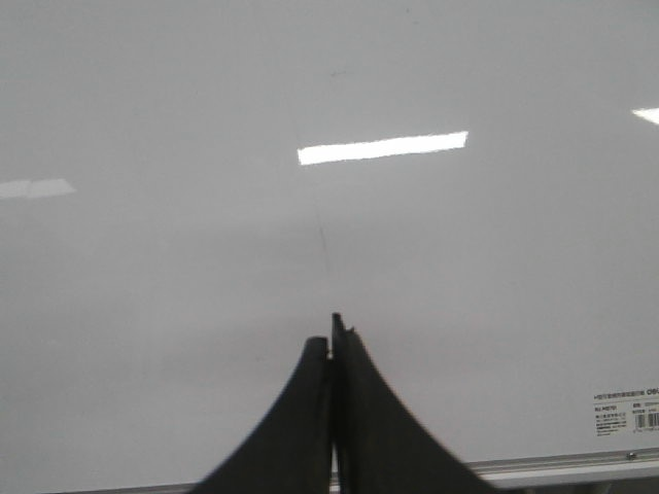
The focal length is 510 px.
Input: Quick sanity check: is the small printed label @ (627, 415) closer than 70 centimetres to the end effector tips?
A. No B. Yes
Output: B.
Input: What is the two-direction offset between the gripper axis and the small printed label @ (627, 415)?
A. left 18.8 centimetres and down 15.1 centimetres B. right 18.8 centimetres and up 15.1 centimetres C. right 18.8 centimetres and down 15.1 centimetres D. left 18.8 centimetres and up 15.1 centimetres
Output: C.
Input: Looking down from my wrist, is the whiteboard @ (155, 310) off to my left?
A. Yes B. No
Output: A.
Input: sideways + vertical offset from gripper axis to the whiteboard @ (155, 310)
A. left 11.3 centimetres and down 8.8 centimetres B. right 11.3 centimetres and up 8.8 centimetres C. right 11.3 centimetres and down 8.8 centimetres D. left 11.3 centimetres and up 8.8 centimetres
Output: A.
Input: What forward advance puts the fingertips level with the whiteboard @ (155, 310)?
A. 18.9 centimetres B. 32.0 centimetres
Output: A.
